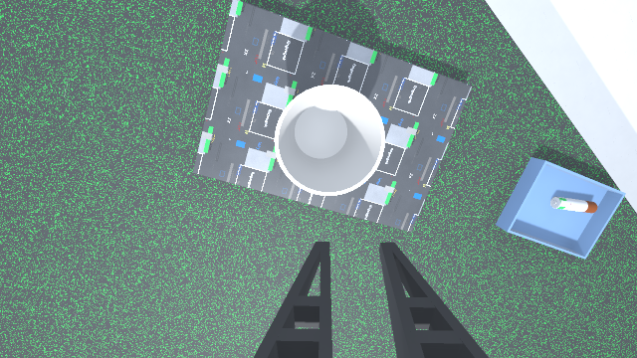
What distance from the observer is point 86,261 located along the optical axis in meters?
0.343

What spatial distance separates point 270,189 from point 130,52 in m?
0.189

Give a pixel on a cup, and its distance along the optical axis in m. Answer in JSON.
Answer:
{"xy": [329, 140], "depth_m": 0.309}

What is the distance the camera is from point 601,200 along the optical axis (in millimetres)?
378

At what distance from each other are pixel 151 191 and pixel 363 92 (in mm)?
249

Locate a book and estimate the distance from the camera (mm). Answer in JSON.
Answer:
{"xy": [302, 62], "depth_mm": 292}

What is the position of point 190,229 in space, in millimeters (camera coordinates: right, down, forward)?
(-145, 57, 344)

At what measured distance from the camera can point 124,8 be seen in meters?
0.285

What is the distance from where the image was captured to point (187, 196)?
335 millimetres

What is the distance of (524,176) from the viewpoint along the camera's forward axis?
35.9 centimetres

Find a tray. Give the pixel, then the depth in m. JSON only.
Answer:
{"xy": [553, 220], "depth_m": 0.379}

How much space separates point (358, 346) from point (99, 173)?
376 millimetres

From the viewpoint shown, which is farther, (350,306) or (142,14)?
(350,306)

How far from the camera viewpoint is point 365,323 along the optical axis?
397 millimetres

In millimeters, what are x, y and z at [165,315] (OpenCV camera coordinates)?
(-186, 166, 369)

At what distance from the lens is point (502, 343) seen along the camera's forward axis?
42.5 cm

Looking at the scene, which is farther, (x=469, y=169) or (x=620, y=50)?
(x=620, y=50)

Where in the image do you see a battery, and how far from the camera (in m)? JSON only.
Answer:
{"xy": [573, 205], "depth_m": 0.360}

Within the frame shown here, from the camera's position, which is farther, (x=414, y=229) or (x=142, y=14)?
(x=414, y=229)

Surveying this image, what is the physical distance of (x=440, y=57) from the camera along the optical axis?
0.320 meters

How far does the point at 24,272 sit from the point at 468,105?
0.529 m
